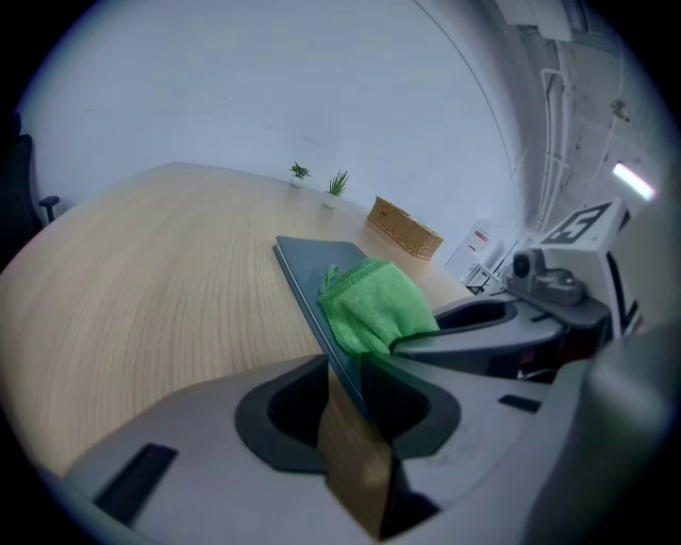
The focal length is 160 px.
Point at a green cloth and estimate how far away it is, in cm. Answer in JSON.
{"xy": [372, 306], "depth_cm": 10.4}
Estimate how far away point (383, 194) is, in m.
0.949
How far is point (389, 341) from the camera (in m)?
0.102
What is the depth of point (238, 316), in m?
0.119
